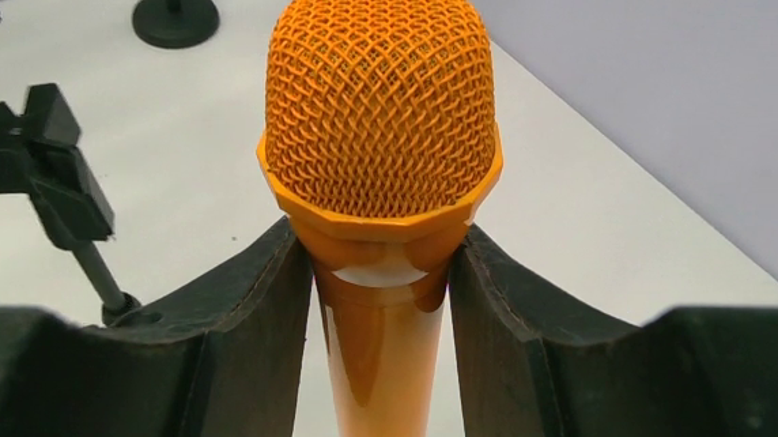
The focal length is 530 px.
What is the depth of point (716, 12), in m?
0.53
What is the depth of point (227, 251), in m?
0.52
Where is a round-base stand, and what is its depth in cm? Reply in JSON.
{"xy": [162, 27], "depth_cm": 67.4}
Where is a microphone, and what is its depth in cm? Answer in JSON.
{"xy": [380, 154], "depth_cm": 9.0}
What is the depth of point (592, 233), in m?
0.60
